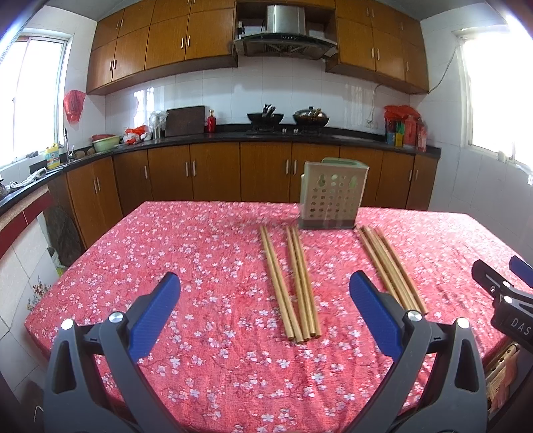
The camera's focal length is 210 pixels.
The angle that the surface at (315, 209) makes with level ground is 89 deg.
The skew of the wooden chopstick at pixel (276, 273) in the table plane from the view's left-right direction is 81 deg.
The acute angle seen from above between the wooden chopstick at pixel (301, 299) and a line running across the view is 90 deg.
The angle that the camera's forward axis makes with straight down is 65 deg.
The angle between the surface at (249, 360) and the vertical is 90 deg.
